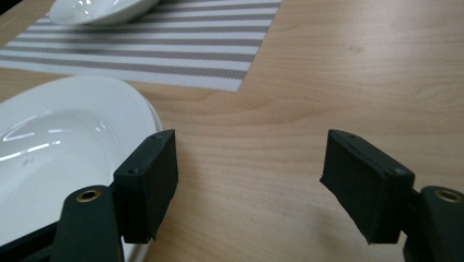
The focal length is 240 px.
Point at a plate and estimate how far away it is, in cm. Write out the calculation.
Location: (71, 12)
Opposite edges: (49, 12), (146, 12)
Size in pixels = 146 − 49 = 97 px
Physical size ≈ 14.0 cm
Depth = focal length × physical size / size in pixels = 240 × 14.0 / 97 = 34.6 cm
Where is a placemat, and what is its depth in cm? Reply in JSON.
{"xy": [188, 46], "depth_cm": 25.9}
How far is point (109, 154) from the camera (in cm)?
17.9
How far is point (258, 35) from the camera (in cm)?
23.9
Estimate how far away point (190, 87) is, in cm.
21.9
